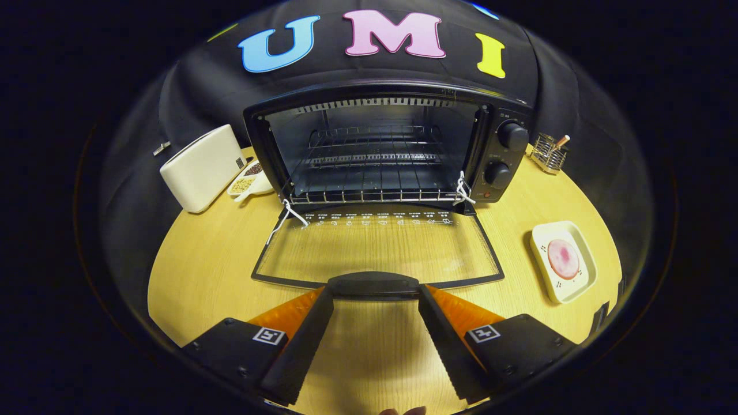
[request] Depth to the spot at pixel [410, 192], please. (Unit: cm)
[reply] I'd say 22.2 cm.
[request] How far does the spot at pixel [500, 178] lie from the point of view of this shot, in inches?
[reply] Approximately 7.9 in.
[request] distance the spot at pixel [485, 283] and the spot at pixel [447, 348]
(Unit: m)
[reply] About 0.152 m, straight-line.
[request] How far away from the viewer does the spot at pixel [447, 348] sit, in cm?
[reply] Depth: 7.0 cm.
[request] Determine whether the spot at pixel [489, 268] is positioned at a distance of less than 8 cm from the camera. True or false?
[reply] False
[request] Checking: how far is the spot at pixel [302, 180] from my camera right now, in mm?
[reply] It's about 282 mm away.
